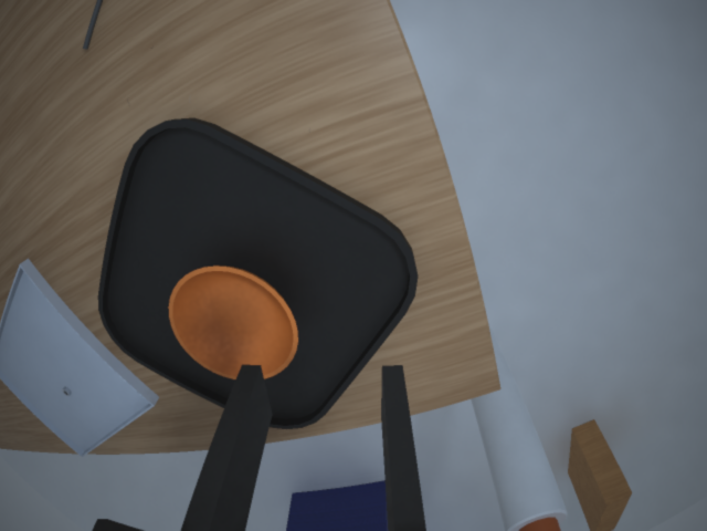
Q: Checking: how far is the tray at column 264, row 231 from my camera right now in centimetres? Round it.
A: 22 cm
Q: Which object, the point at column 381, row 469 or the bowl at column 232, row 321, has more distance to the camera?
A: The point at column 381, row 469
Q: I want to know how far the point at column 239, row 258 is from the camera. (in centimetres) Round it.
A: 22 cm
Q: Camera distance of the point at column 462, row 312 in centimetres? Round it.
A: 24 cm
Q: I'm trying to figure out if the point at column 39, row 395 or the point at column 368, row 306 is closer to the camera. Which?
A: The point at column 368, row 306
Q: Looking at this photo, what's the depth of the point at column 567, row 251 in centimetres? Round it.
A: 103 cm
